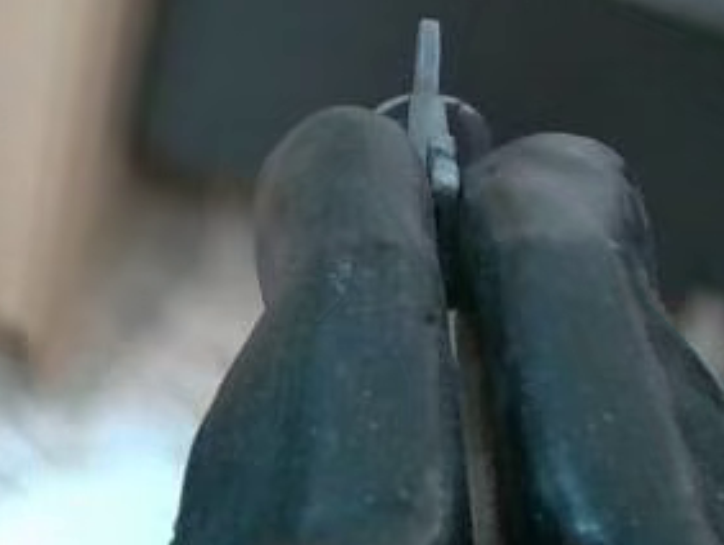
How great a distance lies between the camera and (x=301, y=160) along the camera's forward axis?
0.092 metres

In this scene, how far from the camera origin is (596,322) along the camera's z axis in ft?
0.215

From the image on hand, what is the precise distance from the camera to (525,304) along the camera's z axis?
6.9 centimetres

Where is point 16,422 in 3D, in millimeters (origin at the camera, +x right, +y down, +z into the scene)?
(-345, 147, 1069)

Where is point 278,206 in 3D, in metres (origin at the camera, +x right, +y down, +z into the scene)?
(-0.007, -0.006, 0.089)

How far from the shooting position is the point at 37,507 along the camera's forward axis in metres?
1.008

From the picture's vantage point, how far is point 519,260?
7.3 centimetres

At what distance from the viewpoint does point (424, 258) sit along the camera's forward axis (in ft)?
0.241

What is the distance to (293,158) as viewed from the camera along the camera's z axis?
0.310ft

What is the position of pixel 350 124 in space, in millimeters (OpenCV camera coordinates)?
(-1, -14, 94)

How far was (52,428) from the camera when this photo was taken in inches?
42.56

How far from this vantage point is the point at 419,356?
0.211 ft
